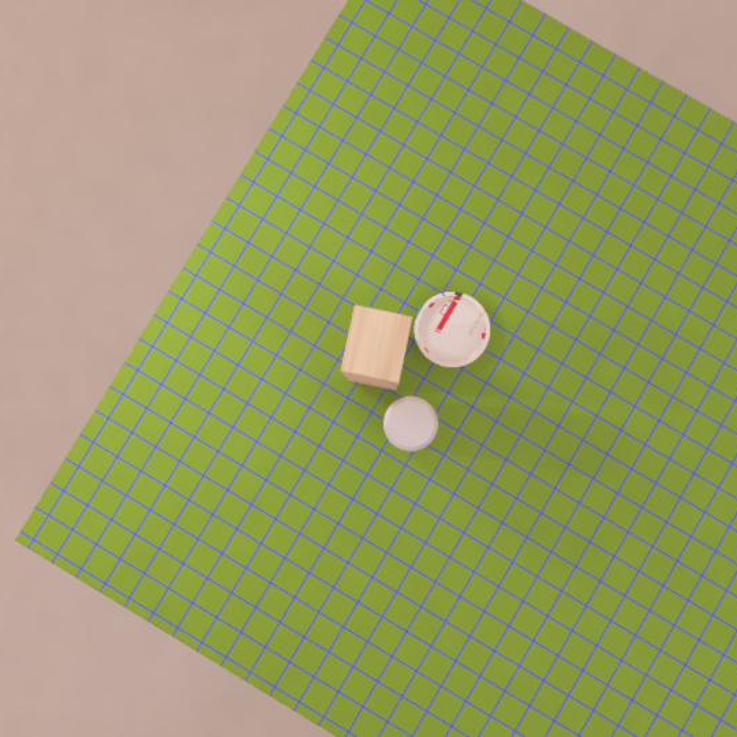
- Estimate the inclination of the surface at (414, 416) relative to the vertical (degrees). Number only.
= 90
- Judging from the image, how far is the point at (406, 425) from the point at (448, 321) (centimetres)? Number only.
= 18
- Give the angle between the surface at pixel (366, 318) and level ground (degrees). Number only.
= 0
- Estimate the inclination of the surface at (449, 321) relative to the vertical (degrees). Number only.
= 90
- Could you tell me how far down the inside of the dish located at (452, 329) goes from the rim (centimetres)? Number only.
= 1
